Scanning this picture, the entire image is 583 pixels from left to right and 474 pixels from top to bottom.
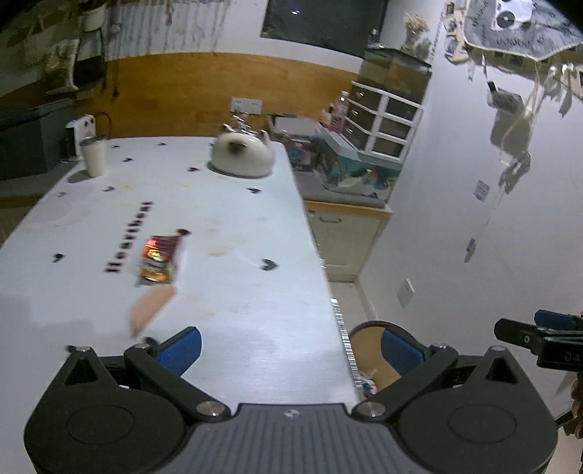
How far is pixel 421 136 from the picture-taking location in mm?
963

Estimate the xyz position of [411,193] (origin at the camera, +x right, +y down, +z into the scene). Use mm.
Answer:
(517, -311, 1055)

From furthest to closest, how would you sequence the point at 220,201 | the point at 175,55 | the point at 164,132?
the point at 164,132 → the point at 175,55 → the point at 220,201

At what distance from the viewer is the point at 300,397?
287 millimetres

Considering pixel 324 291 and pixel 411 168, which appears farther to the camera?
pixel 411 168

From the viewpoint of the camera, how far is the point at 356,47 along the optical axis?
116.7 cm

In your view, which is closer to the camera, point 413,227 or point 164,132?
point 413,227

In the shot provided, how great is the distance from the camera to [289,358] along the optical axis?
12.76 inches

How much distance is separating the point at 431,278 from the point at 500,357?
96.7 cm

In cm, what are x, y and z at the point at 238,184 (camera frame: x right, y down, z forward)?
(-13.1, -19.9, 63.7)

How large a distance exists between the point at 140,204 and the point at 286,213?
32.4 cm

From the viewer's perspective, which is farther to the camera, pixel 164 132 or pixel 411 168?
pixel 164 132

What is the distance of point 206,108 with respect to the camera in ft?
4.233

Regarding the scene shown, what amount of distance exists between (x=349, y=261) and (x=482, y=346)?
34.52 inches

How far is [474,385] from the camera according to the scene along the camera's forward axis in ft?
0.198

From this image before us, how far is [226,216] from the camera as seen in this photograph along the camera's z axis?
52.9cm

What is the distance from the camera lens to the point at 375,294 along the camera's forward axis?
1339 mm

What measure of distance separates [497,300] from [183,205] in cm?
86.0

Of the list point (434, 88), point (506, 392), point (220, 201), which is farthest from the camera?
point (434, 88)

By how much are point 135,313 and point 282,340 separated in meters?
0.197

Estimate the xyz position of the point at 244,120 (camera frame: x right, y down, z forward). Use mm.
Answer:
(-266, -827, 1371)

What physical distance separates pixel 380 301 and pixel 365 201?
49.4 centimetres

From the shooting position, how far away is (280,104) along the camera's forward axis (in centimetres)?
134.1
